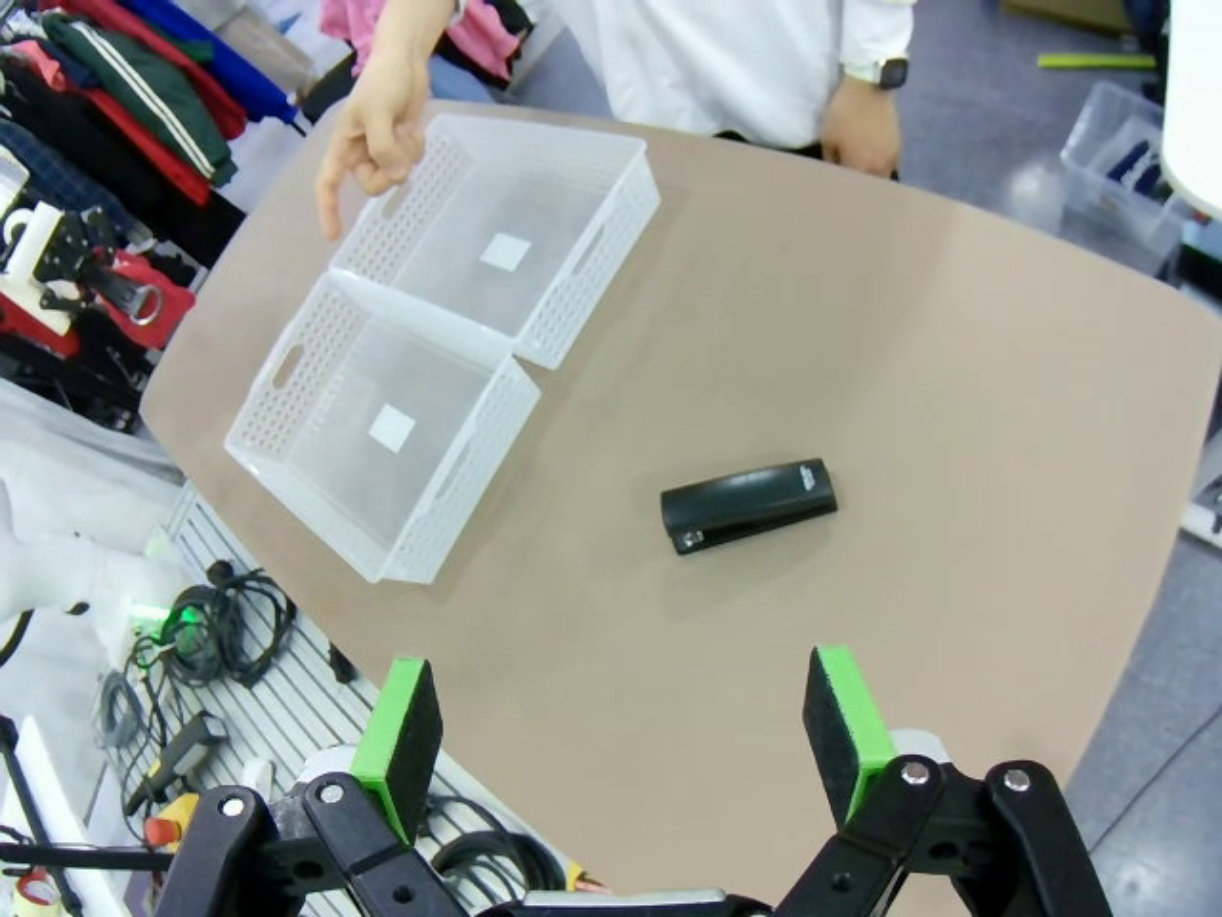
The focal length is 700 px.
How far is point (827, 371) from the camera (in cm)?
49.9
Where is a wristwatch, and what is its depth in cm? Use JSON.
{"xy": [888, 75], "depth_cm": 54.0}
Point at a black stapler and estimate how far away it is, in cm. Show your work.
Position in the image: (732, 507)
Edges: (665, 525), (830, 478)
Apparent span = √((830 - 665)² + (525 - 478)²) = 172 px
Physical span ≈ 11.4 cm
Distance = focal length · physical span / apparent span = 700 · 11.4 / 172 = 46.4 cm
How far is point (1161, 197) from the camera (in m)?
1.196
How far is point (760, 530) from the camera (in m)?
0.479
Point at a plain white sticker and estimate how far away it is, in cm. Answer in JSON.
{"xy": [506, 249], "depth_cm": 66.7}
